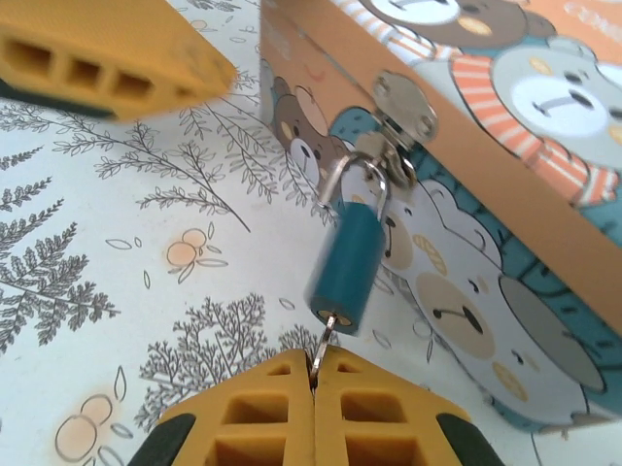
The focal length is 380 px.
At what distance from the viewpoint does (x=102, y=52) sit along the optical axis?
94 millimetres

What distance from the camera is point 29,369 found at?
108 mm

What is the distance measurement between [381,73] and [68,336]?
116 millimetres

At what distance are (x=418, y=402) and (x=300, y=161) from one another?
0.111 metres

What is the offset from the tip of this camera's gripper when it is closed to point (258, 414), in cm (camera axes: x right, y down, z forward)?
(-1.1, 0.1, -1.9)

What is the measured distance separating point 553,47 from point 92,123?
0.558ft

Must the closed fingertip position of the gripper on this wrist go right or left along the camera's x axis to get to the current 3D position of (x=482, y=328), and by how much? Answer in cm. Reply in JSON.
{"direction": "right", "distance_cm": 4.6}

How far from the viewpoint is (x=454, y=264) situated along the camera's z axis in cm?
10.2

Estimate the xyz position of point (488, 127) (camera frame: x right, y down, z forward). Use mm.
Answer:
(35, -21, 75)

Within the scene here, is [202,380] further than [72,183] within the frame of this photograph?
No

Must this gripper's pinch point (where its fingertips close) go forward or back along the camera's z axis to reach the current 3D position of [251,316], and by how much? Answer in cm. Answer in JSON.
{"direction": "forward", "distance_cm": 3.1}

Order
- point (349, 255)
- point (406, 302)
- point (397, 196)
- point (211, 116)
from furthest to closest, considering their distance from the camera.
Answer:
point (211, 116), point (406, 302), point (397, 196), point (349, 255)

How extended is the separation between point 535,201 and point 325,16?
70 mm

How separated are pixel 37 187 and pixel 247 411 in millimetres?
125

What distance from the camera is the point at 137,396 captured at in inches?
4.24

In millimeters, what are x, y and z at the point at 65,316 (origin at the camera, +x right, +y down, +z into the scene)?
(-76, 26, 118)

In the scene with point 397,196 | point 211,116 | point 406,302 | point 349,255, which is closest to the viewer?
point 349,255

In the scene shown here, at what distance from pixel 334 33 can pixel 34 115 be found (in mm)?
140

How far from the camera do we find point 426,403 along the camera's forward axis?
2.65 inches

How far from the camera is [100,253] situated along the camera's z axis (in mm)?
131

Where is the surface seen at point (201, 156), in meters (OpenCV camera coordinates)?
(-0.046, -0.032, 0.161)

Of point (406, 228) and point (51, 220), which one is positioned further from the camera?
point (51, 220)

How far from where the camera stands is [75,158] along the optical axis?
0.152 m

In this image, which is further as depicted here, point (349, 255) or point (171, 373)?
point (171, 373)

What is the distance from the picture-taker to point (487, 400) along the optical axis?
0.118 metres

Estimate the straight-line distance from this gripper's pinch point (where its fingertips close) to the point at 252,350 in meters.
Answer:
0.032

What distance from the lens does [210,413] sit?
2.56 inches
